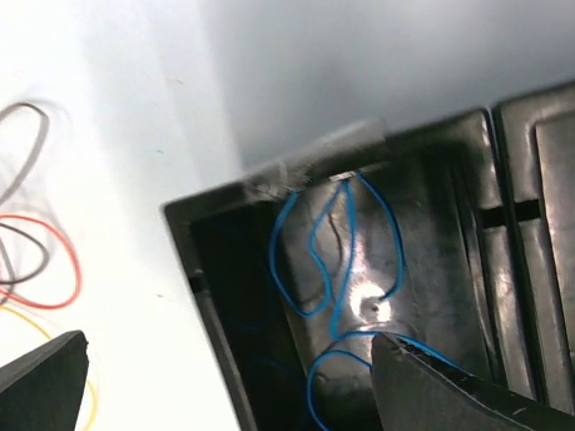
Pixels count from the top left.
> With 12 o'clock as straight ahead, which is closer to the direction of the black two-compartment box at column 496, row 266 for a viewer at the camera looking where it looks: 9 o'clock or 3 o'clock?
3 o'clock
> If you stood beside the camera facing the same way as the lens, which side is the black plastic compartment tray at column 435, row 174 on, left or right?
right
